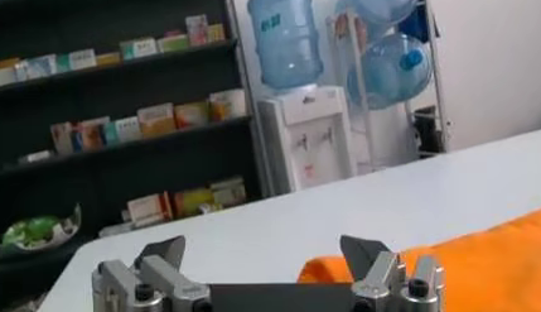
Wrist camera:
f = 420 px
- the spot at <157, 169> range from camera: 188.8 cm.
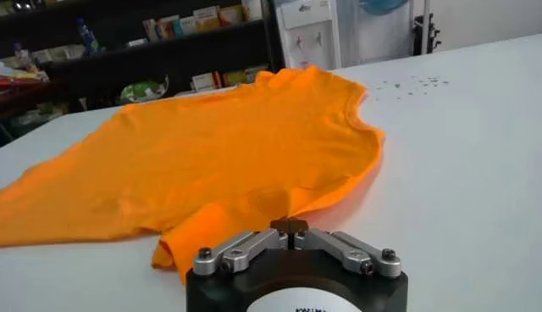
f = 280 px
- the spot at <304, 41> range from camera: 145.8 cm.
